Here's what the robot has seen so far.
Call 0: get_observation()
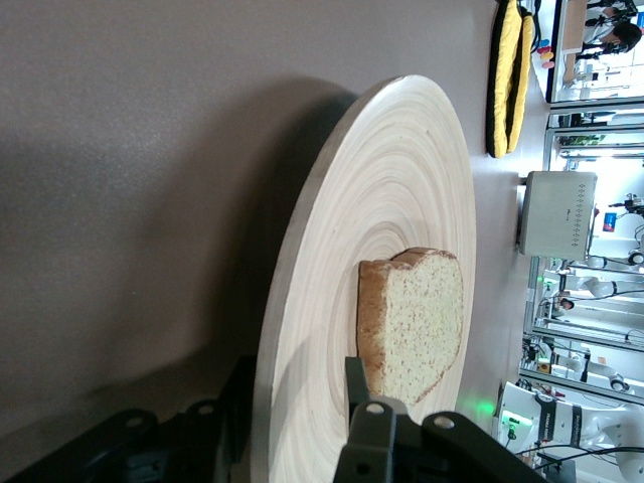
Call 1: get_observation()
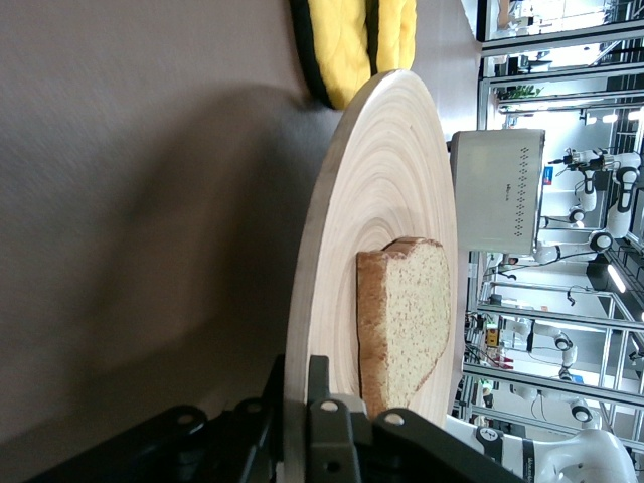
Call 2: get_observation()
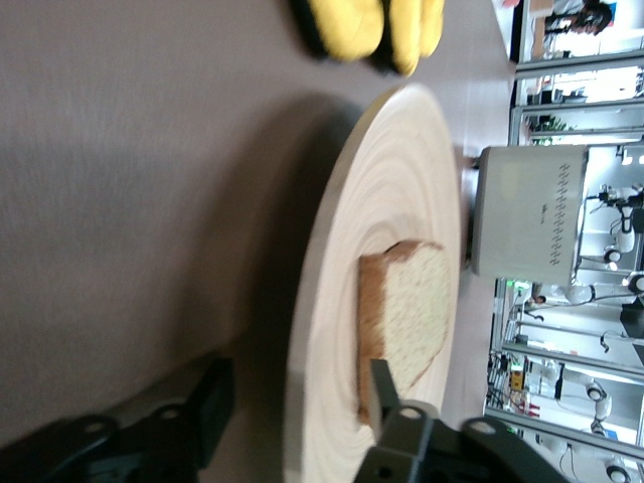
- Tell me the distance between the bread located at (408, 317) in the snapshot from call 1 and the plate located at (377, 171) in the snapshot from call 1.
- Close to 9.6 centimeters.
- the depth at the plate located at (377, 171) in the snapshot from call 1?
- About 22.2 centimeters from the camera.
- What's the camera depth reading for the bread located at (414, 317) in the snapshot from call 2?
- Roughly 29.3 centimeters.
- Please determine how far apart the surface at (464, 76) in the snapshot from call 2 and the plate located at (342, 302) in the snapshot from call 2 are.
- They're about 48.5 centimeters apart.
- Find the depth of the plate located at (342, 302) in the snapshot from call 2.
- About 23.3 centimeters from the camera.
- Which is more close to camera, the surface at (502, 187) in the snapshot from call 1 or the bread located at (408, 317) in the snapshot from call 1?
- Pretty sure it's the bread located at (408, 317) in the snapshot from call 1.
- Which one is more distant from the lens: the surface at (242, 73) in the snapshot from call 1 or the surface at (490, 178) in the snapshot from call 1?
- The surface at (490, 178) in the snapshot from call 1 lies farther out.
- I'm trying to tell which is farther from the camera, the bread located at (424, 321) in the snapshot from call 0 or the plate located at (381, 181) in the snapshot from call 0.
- It would be the bread.
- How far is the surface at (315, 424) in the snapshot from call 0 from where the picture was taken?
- Depth: 19.7 centimeters.
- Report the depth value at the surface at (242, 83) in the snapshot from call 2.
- It's 16.3 centimeters away.
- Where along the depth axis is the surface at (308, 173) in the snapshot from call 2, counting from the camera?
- 21.4 centimeters, roughly.
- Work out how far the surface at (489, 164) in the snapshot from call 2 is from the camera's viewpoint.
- 71.1 centimeters.
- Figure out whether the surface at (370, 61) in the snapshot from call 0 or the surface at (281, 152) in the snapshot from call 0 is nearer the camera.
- I'd say the surface at (281, 152) in the snapshot from call 0.
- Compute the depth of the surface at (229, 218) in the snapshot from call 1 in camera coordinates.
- Maybe 19.1 centimeters.
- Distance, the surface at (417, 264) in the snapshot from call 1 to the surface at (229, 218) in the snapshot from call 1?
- They're about 13.2 centimeters apart.
